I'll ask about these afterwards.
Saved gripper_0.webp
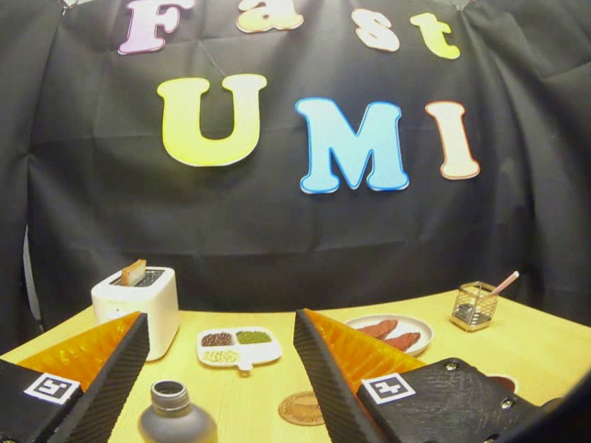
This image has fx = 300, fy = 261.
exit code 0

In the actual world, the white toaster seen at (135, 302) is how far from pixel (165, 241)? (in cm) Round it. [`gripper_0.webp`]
37 cm

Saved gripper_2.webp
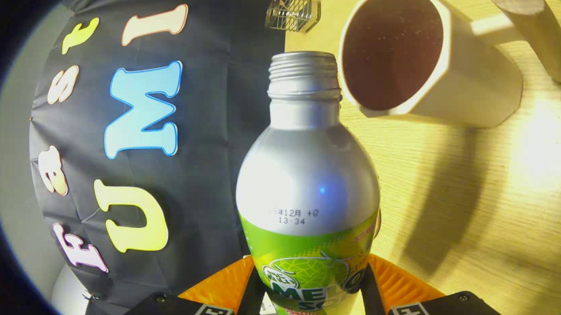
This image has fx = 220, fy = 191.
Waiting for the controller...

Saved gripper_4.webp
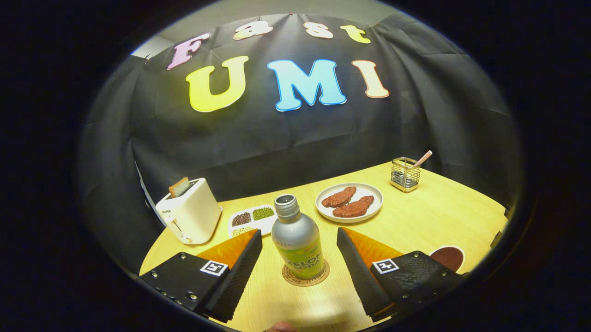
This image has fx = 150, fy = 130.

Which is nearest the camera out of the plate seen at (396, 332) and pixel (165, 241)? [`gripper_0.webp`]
The plate seen at (396, 332)

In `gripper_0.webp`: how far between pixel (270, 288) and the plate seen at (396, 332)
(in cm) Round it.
36 cm

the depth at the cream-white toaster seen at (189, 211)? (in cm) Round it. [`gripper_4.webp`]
28 cm

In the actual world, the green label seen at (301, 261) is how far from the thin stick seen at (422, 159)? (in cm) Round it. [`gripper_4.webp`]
48 cm

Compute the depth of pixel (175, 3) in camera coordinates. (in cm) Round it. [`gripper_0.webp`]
72 cm

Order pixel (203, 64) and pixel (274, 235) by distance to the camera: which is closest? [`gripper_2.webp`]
Pixel (274, 235)

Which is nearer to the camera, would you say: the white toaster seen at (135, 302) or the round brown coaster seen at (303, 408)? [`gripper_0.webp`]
The round brown coaster

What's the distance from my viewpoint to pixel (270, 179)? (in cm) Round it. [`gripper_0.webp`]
77 cm

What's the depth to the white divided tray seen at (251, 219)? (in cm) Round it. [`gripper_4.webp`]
40 cm

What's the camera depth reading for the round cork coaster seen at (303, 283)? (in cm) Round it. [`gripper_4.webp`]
19 cm

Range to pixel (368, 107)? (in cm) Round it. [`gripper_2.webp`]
10 cm

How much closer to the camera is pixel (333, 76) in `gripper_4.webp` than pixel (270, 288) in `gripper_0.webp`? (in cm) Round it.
21 cm

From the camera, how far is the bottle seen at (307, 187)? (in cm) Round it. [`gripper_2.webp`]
7 cm

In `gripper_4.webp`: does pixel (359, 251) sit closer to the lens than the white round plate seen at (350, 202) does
Yes

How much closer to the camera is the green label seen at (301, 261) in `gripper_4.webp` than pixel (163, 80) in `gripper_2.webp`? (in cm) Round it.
47 cm

